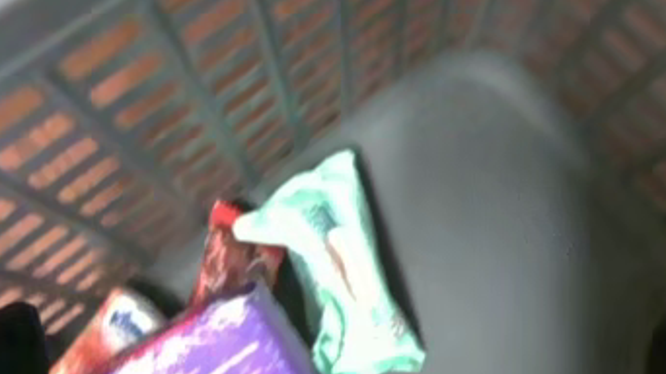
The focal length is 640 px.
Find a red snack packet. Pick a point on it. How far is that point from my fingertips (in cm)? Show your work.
Where the fingertips would meet: pixel (339, 339), depth ≈ 9.5 cm
Red snack packet: pixel (238, 261), depth ≈ 35.3 cm
Forward = object depth − fingertip depth = 35.3 − 9.5 = 25.8 cm
Right of the fingertips ≈ -5.9 cm
Down from the fingertips ≈ 4.8 cm
Total distance = √(forward² + right² + down²) = √(25.8² + (-5.9)² + 4.8²) = 26.9 cm
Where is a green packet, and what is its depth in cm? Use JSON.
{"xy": [312, 221], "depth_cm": 34.8}
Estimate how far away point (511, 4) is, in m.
0.363
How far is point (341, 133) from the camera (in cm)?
39.9
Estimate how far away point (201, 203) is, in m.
0.346
